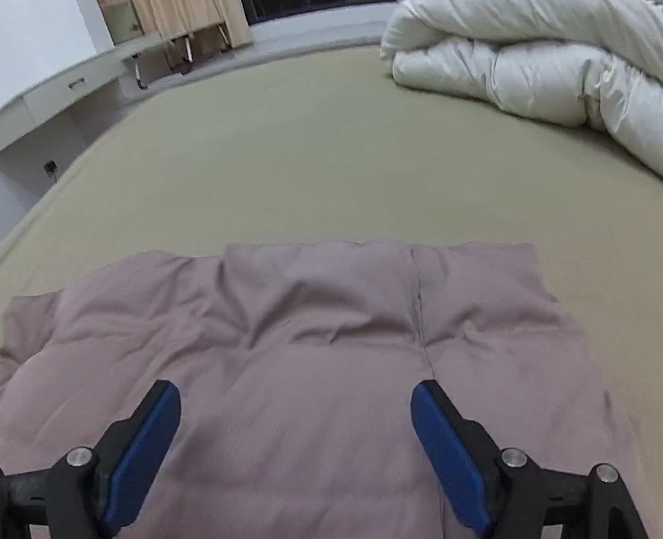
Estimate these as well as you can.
<question>Of the two, the spot at pixel (218, 26) and the spot at pixel (537, 319), which one is farther back?</question>
<answer>I think the spot at pixel (218, 26).</answer>
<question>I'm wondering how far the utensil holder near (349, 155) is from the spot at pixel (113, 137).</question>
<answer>I'd need a view that shows the utensil holder, and this one doesn't.</answer>
<question>How far does the olive bed near (291, 154) lie from the point of view of this shot?</question>
<answer>Roughly 493 millimetres.</answer>
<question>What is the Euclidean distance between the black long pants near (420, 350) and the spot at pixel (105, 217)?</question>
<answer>This photo doesn't show any black long pants.</answer>
